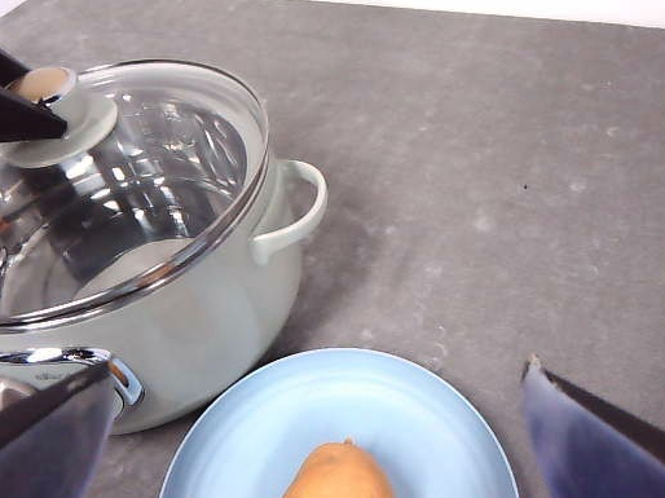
depth to the plate at (272, 448): 14.3 inches.
which farther the point at (13, 435) or the point at (237, 106): The point at (237, 106).
farther target (the point at (245, 129), the point at (140, 56)): The point at (140, 56).
the point at (69, 148) depth estimate: 14.7 inches.
the point at (580, 146) observed depth: 20.7 inches.
